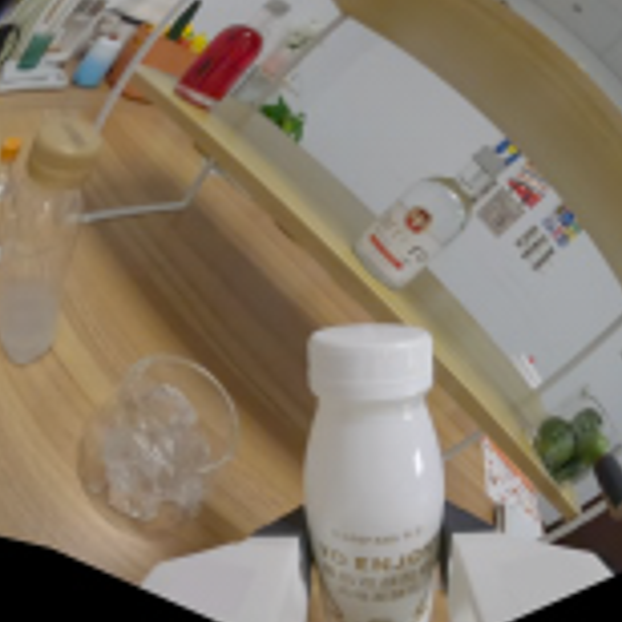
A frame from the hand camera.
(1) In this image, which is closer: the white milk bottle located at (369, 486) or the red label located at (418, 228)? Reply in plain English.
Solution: That's the white milk bottle.
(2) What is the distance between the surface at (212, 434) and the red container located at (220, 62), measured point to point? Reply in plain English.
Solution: 23.3cm
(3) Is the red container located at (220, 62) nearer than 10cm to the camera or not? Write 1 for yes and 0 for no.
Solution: 0
